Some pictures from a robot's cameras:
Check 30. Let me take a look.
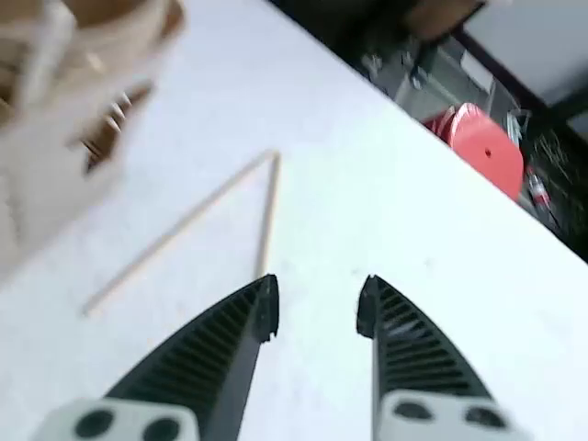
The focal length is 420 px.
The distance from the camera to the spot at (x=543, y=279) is 18.9 inches.
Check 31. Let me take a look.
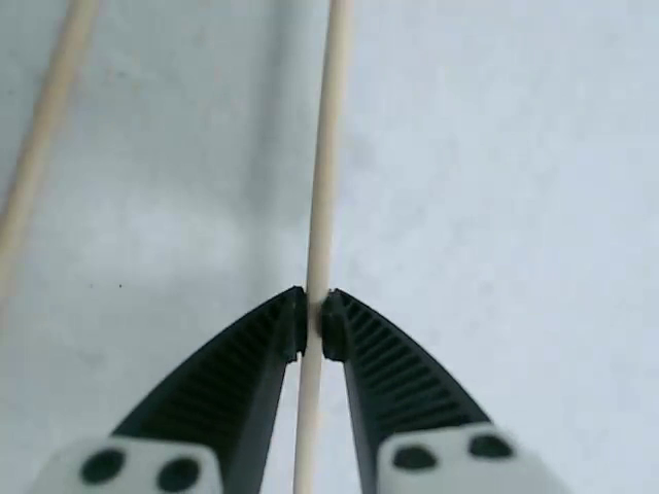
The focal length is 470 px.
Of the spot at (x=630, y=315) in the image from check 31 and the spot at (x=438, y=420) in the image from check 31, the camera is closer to the spot at (x=438, y=420) in the image from check 31.
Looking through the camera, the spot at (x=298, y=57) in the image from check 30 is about 15.8 inches away.
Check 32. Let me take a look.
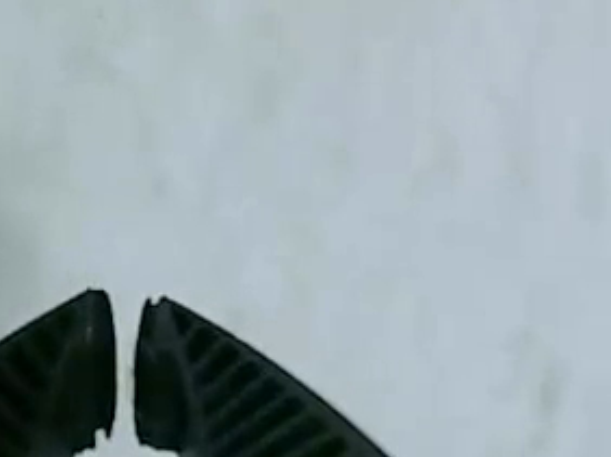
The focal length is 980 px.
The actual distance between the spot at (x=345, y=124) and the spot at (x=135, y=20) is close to 2.0 inches.
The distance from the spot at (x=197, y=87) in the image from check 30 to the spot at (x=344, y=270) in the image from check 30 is 7.6 inches.
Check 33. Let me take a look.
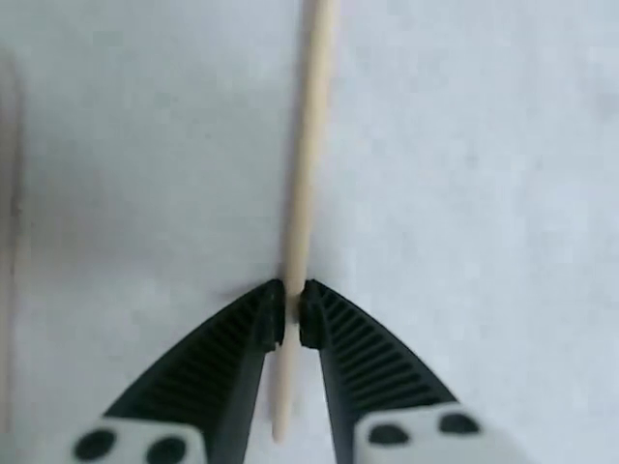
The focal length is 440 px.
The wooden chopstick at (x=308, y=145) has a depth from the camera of 4.8 inches.
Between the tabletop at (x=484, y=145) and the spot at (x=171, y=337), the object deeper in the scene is the spot at (x=171, y=337).
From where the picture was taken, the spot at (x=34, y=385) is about 6.5 inches away.
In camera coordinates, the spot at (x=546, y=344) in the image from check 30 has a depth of 17.6 inches.
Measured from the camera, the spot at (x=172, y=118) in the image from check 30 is 12.6 inches away.
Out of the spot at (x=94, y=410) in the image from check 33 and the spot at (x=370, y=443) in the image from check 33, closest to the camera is the spot at (x=370, y=443) in the image from check 33.
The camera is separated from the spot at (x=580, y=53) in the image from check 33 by 4.2 inches.
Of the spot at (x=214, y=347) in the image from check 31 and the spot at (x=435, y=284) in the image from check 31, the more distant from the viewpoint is the spot at (x=435, y=284) in the image from check 31.
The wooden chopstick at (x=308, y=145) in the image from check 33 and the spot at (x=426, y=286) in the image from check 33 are 2.3 inches apart.
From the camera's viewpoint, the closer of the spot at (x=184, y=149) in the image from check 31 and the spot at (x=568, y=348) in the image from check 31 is the spot at (x=184, y=149) in the image from check 31.
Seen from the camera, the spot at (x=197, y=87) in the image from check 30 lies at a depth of 13.3 inches.
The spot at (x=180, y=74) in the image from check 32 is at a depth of 7.6 inches.
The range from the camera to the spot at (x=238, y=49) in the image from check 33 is 4.4 inches.
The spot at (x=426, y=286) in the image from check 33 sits 5.4 inches from the camera.
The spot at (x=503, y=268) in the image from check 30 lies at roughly 17.7 inches from the camera.
